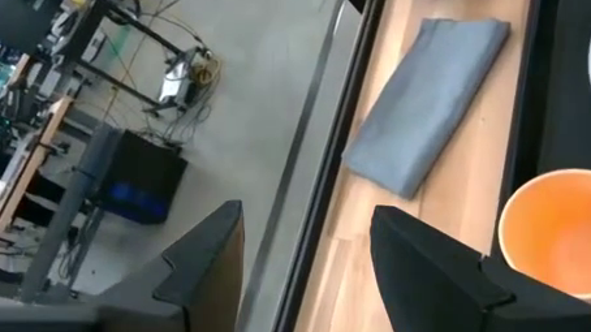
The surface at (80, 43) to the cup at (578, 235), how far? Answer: 3.10 m
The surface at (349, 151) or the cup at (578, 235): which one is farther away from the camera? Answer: The surface at (349, 151)
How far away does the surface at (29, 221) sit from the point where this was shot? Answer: 2.68 m
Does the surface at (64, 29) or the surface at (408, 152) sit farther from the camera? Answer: The surface at (64, 29)
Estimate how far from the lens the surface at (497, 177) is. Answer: 0.43 m
